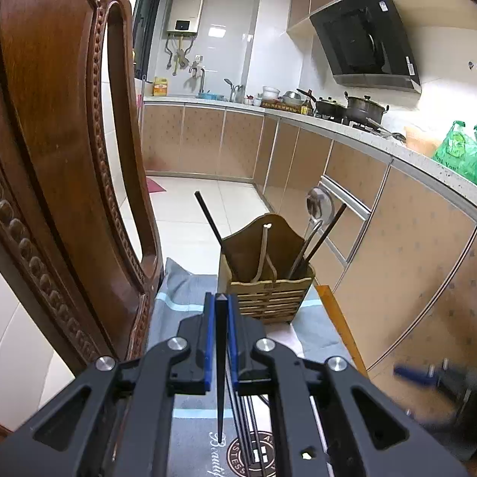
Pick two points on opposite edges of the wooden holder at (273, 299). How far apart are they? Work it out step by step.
Real size ≈ 15.6 cm
Edges: (224, 245), (308, 290)
Size in pixels = √((308 - 224)² + (290 - 245)²) = 95 px
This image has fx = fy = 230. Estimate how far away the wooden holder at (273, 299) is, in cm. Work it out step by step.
Depth = focal length · real size / size in pixels = 230 · 15.6 / 95 = 37.8 cm
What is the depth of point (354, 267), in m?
0.831
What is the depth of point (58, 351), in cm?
14.0
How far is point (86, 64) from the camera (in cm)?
15.8
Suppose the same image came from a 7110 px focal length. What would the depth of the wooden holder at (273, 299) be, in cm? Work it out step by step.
Depth = focal length · real size / size in pixels = 7110 · 15.6 / 95 = 1167.5 cm
